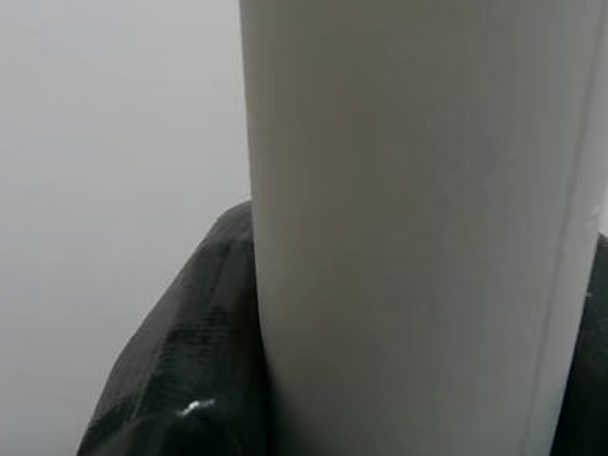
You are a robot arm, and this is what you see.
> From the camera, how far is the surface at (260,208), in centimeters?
The depth is 6.1 centimeters.
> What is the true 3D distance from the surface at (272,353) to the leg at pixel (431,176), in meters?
About 0.026 meters apart.
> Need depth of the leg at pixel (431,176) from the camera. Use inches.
About 2.0 inches.
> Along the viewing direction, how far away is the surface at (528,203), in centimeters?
5.3 centimeters or so.
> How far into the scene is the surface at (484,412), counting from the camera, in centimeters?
Looks like 5.9 centimeters.
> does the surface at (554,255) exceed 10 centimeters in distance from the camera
No
